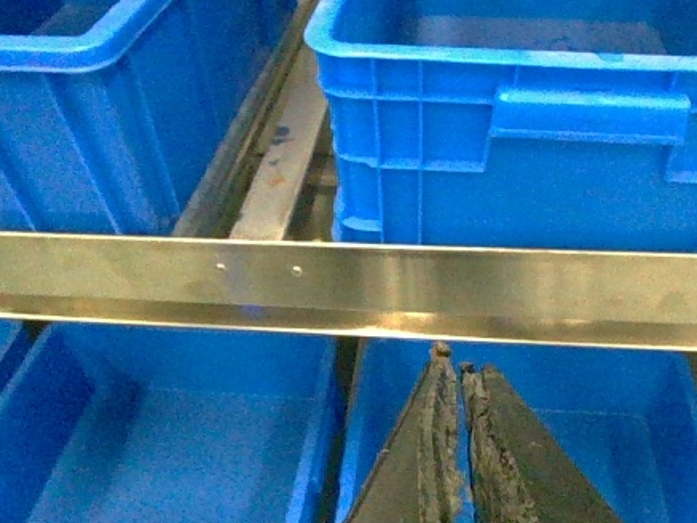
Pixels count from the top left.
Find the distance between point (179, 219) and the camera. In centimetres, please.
48.8 cm

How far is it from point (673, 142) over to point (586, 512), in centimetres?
34.9 cm

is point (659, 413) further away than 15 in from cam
yes

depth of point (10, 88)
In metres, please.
0.408 m

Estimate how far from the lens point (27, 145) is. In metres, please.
0.434 m

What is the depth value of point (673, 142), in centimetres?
35.6 cm

